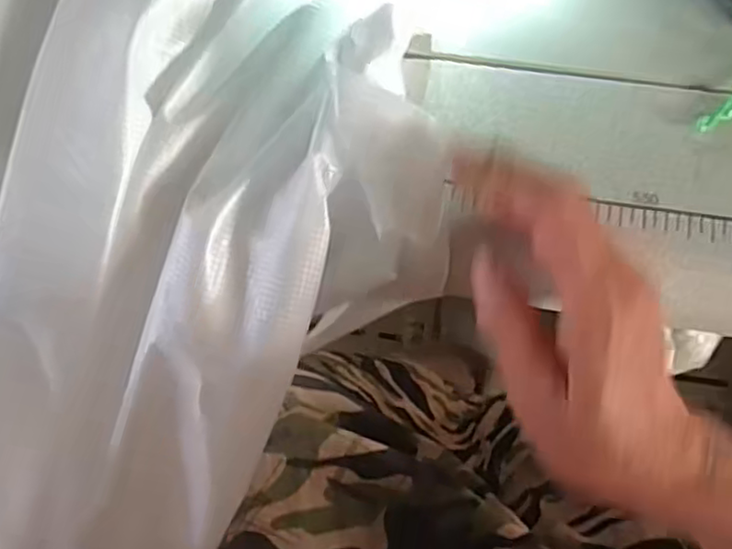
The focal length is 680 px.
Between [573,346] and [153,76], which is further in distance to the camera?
[153,76]

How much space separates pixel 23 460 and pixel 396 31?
0.872 feet

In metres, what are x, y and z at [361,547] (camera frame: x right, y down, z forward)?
(-0.002, 0.179, 0.434)

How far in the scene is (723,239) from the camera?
28.7 centimetres

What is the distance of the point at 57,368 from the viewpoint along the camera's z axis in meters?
0.32

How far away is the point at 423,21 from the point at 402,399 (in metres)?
0.38

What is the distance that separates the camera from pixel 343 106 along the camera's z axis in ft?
0.91

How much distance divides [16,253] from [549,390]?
23.7 cm

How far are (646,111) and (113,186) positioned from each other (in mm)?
244

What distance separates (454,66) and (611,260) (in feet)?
0.47

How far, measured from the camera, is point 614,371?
22.8 cm

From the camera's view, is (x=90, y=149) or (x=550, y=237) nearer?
(x=550, y=237)

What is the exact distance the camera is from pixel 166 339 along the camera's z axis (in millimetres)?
298

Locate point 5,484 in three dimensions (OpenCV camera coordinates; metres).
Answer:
(-0.175, 0.104, 0.336)

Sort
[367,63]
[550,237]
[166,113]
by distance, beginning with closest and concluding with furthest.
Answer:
[550,237] < [367,63] < [166,113]

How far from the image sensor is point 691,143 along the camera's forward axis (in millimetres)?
307

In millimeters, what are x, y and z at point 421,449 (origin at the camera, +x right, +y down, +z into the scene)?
(43, 133, 506)

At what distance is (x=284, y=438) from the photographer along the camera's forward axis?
0.46 m

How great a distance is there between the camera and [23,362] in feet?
1.03

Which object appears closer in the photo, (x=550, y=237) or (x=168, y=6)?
(x=550, y=237)

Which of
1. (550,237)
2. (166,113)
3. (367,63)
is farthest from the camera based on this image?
(166,113)

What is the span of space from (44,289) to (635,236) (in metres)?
0.26

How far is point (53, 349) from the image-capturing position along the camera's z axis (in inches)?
12.35
